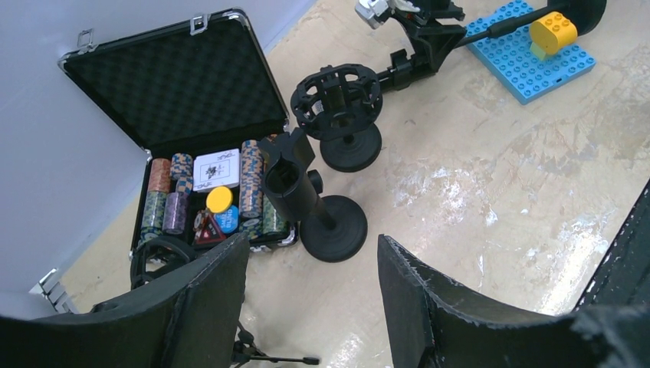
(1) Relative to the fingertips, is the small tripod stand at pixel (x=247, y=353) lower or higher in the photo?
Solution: In the photo, the small tripod stand at pixel (x=247, y=353) appears lower than the fingertips.
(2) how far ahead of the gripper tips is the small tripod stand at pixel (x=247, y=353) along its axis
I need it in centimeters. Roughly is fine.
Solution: I'd say 5 cm.
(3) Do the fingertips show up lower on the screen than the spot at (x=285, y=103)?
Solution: Yes.
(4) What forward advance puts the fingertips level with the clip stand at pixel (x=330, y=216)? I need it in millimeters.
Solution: Still 221 mm.
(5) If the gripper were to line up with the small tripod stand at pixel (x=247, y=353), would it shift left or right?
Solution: Easy: left.
